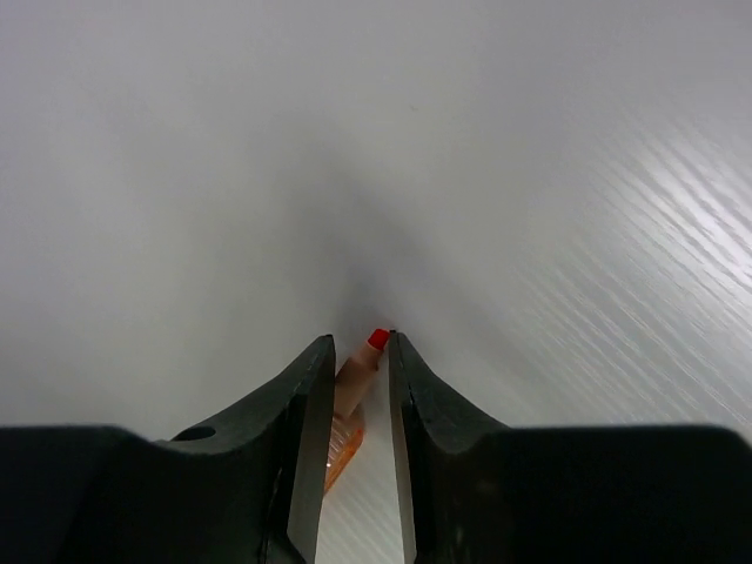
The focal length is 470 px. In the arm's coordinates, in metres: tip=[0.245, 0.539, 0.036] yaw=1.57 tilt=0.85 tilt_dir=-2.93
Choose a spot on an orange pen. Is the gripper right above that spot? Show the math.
Orange pen: at (354, 380)
Going straight down, the gripper lands at: (363, 344)
Error right in the picture ≈ -0.002 m
Error up in the picture ≈ -0.011 m
Picture right, in the arm's axes = (cos(yaw), sin(yaw)) = (cos(1.57), sin(1.57)) = (0.001, 1.000)
Picture up, in the arm's axes = (-sin(yaw), cos(yaw)) = (-1.000, 0.001)
Move = error right · picture right + error up · picture up = -0.002 · (0.001, 1.000) + (-0.011) · (-1.000, 0.001) = (0.011, -0.002) m
Goal = tip + move = (0.245, 0.539) + (0.011, -0.002) = (0.256, 0.537) m
Distance to move = √(0.011² + (-0.002)²) = 0.011 m
Lined up (within 0.02 m)? 0.011 < 0.02, so yes
